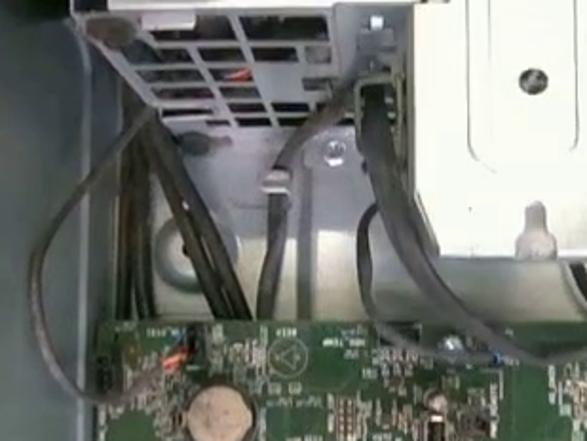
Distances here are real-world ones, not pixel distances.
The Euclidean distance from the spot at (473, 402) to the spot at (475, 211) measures 9.3 cm.
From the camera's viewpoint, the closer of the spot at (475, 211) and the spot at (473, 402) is the spot at (475, 211).
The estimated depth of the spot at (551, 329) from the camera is 22.3 cm.
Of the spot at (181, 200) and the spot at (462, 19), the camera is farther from the spot at (181, 200).
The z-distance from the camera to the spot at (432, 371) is 22.6 cm.
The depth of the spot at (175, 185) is 25.0 cm.
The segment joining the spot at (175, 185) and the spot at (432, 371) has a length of 10.1 cm.
